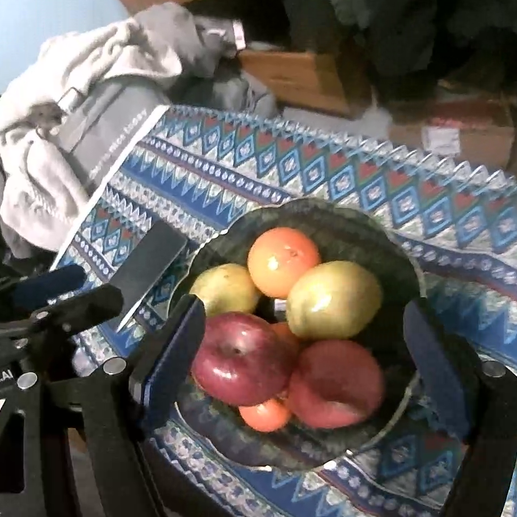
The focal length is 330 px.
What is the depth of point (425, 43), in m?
0.432
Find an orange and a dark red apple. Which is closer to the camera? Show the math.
Orange: pixel (282, 254), depth ≈ 28.0 cm
Dark red apple: pixel (244, 364), depth ≈ 19.5 cm
Depths: 19.5 < 28.0
Answer: dark red apple
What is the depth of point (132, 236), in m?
0.427
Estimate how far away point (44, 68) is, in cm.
43.1
